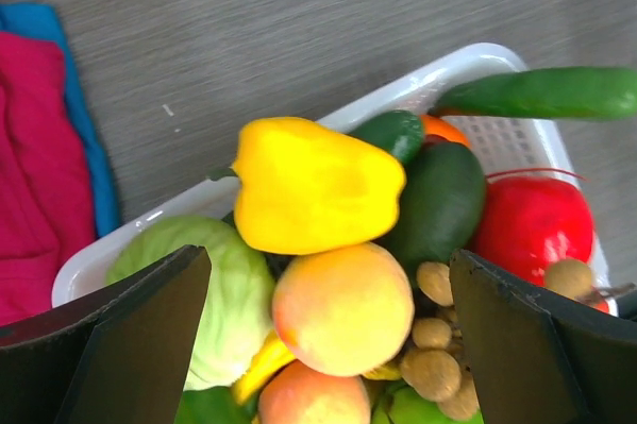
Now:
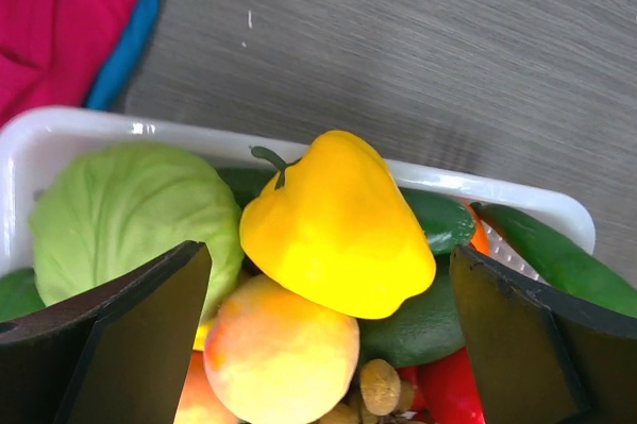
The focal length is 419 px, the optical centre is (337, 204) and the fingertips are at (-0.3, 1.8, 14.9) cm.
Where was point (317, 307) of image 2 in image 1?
[338, 251]
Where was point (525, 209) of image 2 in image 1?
[455, 80]
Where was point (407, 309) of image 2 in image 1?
[414, 212]
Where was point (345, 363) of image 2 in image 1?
[388, 278]
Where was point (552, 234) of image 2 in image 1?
[484, 80]
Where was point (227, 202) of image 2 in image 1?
[223, 228]
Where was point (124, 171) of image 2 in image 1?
[138, 254]
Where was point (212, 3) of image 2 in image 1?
[135, 119]
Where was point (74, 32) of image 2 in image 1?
[60, 206]
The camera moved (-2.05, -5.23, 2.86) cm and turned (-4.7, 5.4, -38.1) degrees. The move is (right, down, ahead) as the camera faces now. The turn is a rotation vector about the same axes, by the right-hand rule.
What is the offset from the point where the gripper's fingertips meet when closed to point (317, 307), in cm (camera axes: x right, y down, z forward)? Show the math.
Same point in image 1: (338, 251)
Lens distortion: small
With the camera's turn undone = (338, 251) rotated by (4.7, -5.4, 38.1) degrees = (283, 197)
Disparity in y = 197 - 307 = -110 px
Pixels from centre = 197 - 204 = -7 px
Depth = (focal length * move down - pixels from centre * move ahead) / disparity = (419 * (-5.23) - (-7) * 2.86) / (-110) = (-2191.37 - (-20.02)) / (-110) = -2171.35 / (-110) = 19.7 cm
Right of the camera = (x - centre x) * depth / focal length = (317 - 337) * 19.7 / 419 = -0.9 cm
Down from the camera = (y - centre y) * depth / focal length = (307 - 204) * 19.7 / 419 = 4.8 cm
From the fingertips = (right, down, depth) - fingertips = (-0.9, 4.8, 19.7) - (-0.3, 1.8, 14.9) = (-0.6, 3.0, 4.8) cm
Between the fingers? no
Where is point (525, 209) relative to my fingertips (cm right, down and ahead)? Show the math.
Same point in image 1: (455, 80)
Lens distortion: small
With the camera's turn undone = (455, 80) rotated by (4.7, -5.4, 38.1) degrees = (479, 135)
Disparity in y = 135 - 209 = -74 px
Pixels from centre = 135 - 204 = -69 px
Depth = (focal length * move down - pixels from centre * move ahead) / disparity = (419 * (-5.23) - (-69) * 2.86) / (-74) = (-2191.37 - (-197.34)) / (-74) = -1994.03 / (-74) = 26.9 cm
Right of the camera ≈ 12.2 cm
Down from the camera ≈ 0.4 cm
From the fingertips = (right, down, depth) - fingertips = (12.2, 0.4, 26.9) - (-0.3, 1.8, 14.9) = (12.5, -1.4, 12.0) cm
Between the fingers? no
